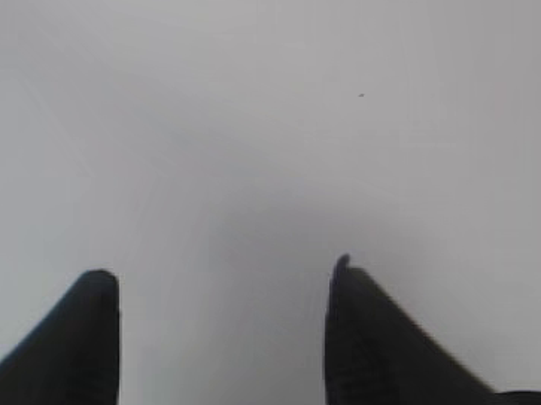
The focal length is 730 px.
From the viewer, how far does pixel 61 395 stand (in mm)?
84

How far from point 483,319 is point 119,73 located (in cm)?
19.9

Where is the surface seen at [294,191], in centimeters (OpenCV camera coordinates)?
(1.1, -0.5, 33.2)

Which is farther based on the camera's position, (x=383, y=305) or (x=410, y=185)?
(x=410, y=185)

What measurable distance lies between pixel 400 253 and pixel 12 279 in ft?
0.578

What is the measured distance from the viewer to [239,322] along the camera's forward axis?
1.129 ft

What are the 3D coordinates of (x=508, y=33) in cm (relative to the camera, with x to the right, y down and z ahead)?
(10.3, -7.4, 32.5)

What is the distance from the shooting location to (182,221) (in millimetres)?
331

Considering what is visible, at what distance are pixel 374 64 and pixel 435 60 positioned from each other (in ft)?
0.087

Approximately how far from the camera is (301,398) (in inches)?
13.97

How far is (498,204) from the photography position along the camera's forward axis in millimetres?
342

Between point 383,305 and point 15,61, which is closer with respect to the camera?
point 383,305

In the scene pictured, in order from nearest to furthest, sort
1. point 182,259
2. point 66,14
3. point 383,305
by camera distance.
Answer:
point 383,305 → point 66,14 → point 182,259

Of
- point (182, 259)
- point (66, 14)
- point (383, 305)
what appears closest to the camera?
point (383, 305)

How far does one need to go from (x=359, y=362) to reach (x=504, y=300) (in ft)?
0.881

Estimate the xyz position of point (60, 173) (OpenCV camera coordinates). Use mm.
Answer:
(-94, -13, 322)

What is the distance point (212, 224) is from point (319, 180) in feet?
0.171

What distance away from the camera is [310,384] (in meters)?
0.354

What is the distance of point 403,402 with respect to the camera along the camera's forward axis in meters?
0.084

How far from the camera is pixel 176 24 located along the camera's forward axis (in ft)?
1.022

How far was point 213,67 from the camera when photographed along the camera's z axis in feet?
1.040

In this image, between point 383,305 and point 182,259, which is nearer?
point 383,305

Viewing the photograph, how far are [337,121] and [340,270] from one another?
6.8cm
